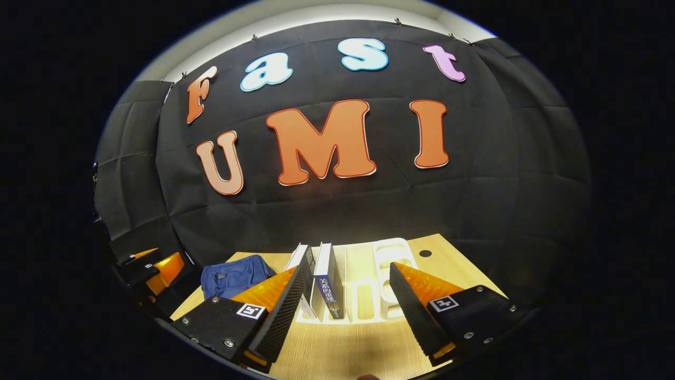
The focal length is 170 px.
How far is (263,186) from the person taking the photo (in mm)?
607

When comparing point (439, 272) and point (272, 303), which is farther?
point (439, 272)

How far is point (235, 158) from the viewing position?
0.557 metres

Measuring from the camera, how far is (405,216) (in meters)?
0.661

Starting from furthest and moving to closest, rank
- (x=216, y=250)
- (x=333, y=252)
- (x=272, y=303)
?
(x=216, y=250), (x=333, y=252), (x=272, y=303)

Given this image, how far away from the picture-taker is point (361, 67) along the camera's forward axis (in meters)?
0.439

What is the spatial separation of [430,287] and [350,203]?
0.545 meters

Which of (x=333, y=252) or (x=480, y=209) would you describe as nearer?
(x=333, y=252)

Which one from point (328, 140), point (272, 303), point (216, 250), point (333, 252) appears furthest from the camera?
point (216, 250)

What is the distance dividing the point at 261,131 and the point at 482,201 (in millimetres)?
1035

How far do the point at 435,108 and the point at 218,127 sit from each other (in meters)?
0.849

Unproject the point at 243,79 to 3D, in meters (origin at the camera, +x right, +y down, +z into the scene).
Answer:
(-0.370, -0.505, 0.430)

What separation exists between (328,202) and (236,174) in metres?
0.391

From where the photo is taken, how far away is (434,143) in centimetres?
53.7

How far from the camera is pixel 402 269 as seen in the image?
122 millimetres

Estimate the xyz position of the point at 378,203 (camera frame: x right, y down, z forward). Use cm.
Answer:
(15.3, 4.2, 63.4)

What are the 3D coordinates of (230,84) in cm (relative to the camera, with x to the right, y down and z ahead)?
(-43.6, -50.4, 43.0)

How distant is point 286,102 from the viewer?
19.04 inches

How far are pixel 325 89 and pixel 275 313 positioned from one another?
626mm

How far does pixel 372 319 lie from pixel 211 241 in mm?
802

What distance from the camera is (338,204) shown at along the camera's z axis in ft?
2.078

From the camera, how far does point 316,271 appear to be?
12.16 inches

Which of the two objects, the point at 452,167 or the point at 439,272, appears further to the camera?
the point at 452,167
